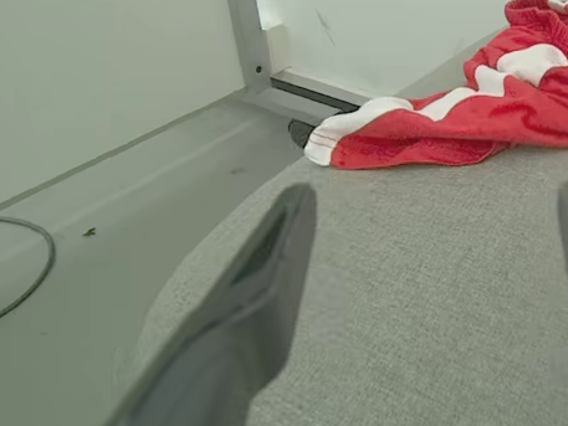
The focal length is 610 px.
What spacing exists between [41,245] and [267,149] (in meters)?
0.390

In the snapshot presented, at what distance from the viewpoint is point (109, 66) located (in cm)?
93.9

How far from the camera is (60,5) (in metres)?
0.855

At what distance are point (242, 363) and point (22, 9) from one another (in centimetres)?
85.5

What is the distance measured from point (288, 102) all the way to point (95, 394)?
1.846 ft

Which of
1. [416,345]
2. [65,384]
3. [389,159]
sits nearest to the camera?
[416,345]

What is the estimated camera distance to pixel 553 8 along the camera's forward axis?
46.6cm

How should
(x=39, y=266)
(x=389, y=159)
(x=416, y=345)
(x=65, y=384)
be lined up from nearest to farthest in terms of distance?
(x=416, y=345) < (x=389, y=159) < (x=65, y=384) < (x=39, y=266)

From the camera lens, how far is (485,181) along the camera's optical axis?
0.326m

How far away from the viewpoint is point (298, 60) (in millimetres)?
1097

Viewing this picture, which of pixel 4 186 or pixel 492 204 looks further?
pixel 4 186

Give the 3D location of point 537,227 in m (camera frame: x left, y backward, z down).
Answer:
(-0.127, -0.289, 0.008)

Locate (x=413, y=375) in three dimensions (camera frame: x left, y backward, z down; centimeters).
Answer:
(-5.5, -25.6, 7.0)

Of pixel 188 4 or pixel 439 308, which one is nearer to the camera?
pixel 439 308

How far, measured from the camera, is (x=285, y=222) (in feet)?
0.323

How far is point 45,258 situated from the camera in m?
0.968

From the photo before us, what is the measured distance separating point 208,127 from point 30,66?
351 mm

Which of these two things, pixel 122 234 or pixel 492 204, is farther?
pixel 122 234

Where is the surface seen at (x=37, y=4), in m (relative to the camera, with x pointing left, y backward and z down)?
(0.307, -0.837, -0.267)

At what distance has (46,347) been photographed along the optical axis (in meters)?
0.823

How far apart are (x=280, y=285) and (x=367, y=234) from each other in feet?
0.786

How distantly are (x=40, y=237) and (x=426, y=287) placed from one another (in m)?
0.834

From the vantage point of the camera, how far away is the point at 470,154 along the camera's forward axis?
34.4 cm
